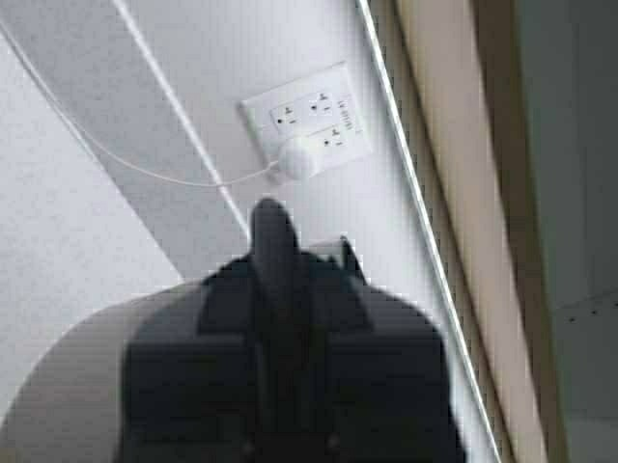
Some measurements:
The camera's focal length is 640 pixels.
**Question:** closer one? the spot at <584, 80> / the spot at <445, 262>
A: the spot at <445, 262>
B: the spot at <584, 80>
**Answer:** B: the spot at <584, 80>

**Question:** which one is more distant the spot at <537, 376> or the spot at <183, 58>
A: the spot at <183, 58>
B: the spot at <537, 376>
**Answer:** A: the spot at <183, 58>

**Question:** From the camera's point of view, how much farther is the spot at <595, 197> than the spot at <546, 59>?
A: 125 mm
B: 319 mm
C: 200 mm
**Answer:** A: 125 mm

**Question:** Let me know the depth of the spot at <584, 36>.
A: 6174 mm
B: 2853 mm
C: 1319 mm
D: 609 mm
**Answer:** D: 609 mm

